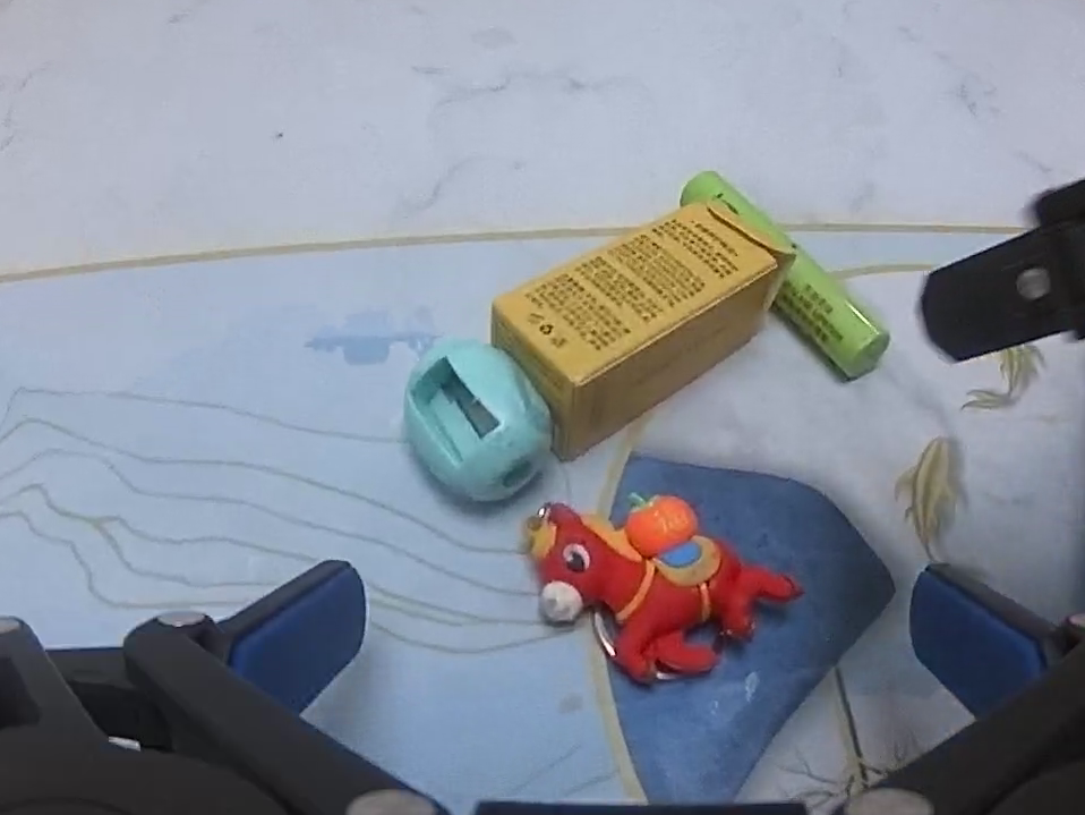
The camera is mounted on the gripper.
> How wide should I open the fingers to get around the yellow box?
1.6 in.
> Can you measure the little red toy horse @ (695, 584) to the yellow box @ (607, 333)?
2.4 in.
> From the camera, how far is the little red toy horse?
6.8 in.
